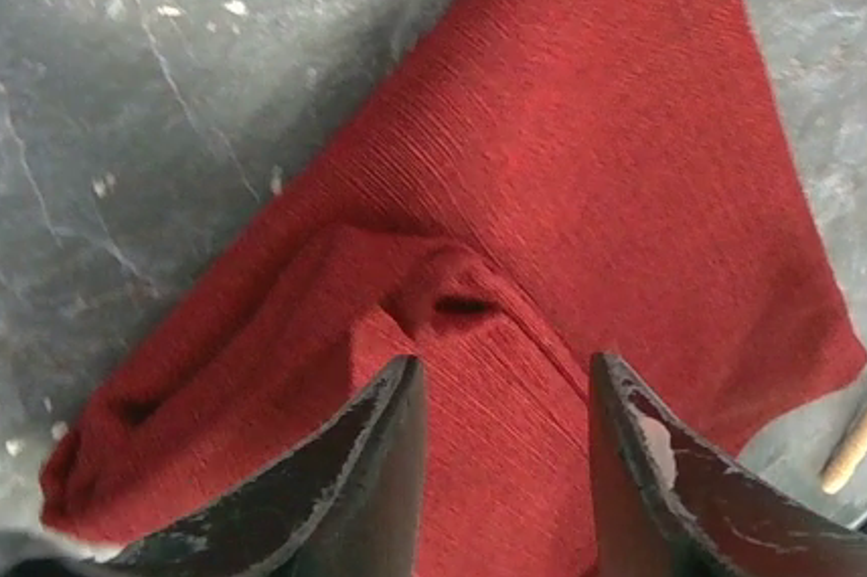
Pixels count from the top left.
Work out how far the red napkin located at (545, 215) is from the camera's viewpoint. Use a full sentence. The red napkin lies at roughly 8 inches from the camera.
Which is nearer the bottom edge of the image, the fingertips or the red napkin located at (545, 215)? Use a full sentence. The fingertips are nearer the bottom of the image than the red napkin located at (545, 215).
